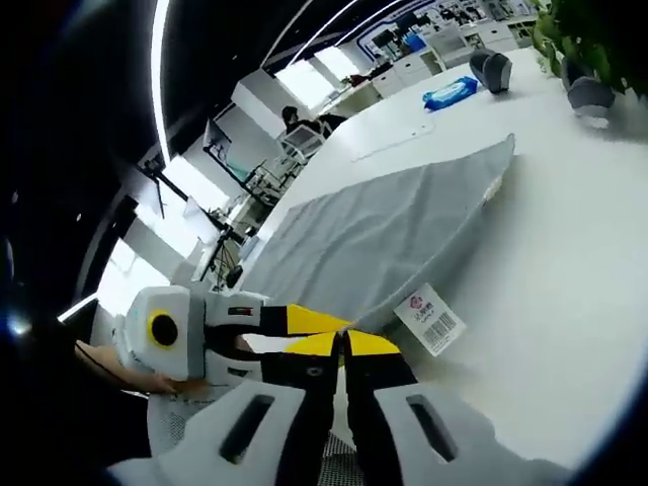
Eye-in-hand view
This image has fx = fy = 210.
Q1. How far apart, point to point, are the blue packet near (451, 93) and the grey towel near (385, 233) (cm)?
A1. 45.7 cm

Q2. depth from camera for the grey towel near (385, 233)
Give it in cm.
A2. 32.2 cm

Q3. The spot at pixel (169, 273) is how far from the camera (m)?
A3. 3.405 m

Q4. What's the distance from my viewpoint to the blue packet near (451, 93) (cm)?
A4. 41.9 cm

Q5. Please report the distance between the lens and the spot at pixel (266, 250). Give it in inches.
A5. 26.4 in

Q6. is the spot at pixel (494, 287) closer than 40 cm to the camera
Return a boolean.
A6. true

